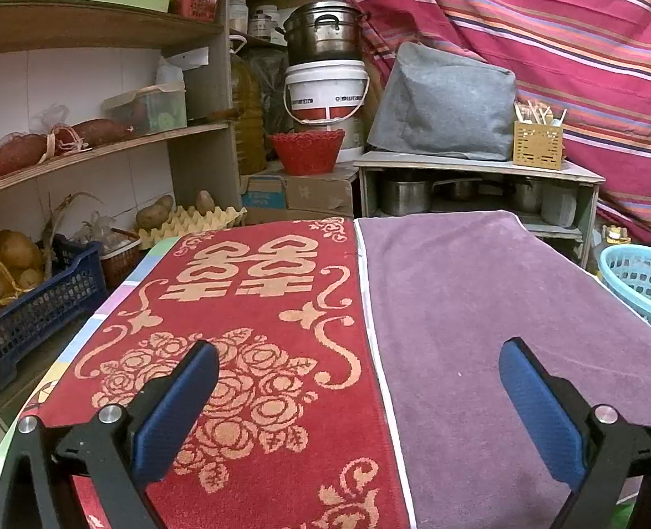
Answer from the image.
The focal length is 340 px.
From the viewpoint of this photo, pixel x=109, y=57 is 673 millimetres away.
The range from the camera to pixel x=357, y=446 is 224 millimetres.
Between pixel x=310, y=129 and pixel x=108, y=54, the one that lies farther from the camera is pixel x=310, y=129.
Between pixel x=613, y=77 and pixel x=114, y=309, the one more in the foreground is pixel x=114, y=309.
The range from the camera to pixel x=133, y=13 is 490 millimetres.
